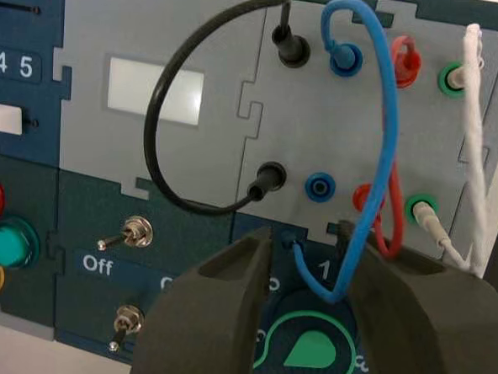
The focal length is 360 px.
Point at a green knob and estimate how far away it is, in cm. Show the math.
Location: (11, 238)
Opposite edges: (12, 217), (12, 267)
Apparent size = 267 - 217 = 50 px
True size ~ 2.8 cm
Depth = focal length * true size / apparent size = 360 * 2.8 / 50 = 20.2 cm
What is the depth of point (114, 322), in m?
0.196
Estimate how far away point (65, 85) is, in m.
0.179
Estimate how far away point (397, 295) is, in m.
0.085
